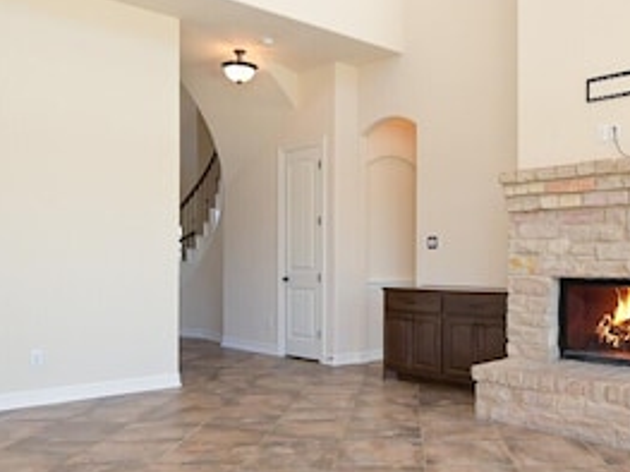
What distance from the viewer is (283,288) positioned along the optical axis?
799cm

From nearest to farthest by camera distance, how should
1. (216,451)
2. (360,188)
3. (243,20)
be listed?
(216,451)
(243,20)
(360,188)

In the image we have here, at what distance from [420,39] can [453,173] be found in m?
1.48

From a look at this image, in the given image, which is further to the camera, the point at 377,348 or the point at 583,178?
the point at 377,348

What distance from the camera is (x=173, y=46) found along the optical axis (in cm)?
630

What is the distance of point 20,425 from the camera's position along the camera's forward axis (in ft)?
16.0

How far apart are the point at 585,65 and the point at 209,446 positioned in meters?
3.65

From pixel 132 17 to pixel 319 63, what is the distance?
2.16m

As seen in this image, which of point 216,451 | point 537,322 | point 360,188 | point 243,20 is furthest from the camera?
point 360,188

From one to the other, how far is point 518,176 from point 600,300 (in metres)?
1.12

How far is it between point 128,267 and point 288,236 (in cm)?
235

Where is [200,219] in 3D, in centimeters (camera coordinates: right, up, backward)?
(-161, 23, -1024)

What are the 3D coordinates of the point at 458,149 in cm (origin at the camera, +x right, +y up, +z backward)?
(143, 83, -635)

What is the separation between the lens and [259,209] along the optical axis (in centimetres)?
835

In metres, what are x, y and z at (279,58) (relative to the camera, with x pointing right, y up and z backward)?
(-0.33, 1.92, -7.48)

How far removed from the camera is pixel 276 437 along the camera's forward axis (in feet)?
14.1

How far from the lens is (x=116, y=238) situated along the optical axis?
596 centimetres

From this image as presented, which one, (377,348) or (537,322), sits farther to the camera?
(377,348)

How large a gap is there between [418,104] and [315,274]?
7.19ft

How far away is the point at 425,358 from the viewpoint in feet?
19.6

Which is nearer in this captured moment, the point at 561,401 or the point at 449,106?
the point at 561,401

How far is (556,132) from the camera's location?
15.8ft

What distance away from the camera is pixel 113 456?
13.2 feet
